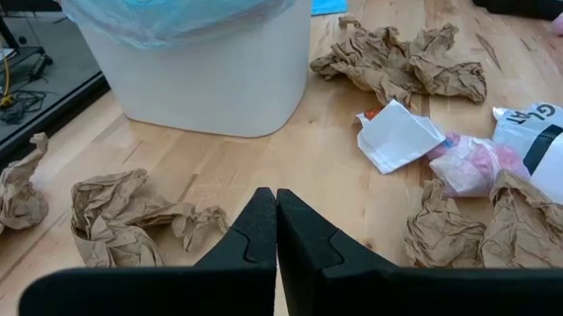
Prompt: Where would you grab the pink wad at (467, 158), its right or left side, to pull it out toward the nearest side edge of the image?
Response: right

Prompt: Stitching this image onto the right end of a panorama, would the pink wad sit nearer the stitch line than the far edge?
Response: no

